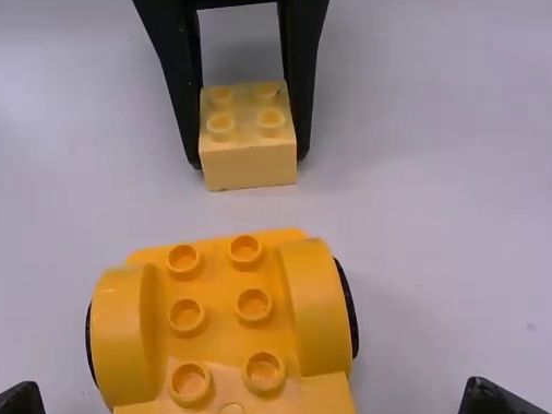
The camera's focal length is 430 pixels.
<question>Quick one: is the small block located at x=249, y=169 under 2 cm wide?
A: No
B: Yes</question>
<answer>A: No</answer>
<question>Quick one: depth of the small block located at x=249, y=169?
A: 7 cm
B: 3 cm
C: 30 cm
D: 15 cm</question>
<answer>D: 15 cm</answer>
